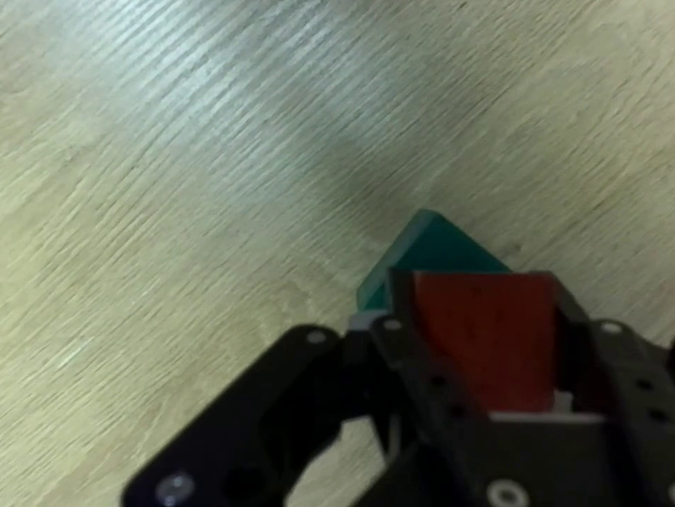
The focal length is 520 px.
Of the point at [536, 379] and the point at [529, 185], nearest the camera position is the point at [536, 379].
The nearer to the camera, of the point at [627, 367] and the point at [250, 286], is the point at [627, 367].
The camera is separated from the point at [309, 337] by 0.12m.
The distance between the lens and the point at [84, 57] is 0.24m.
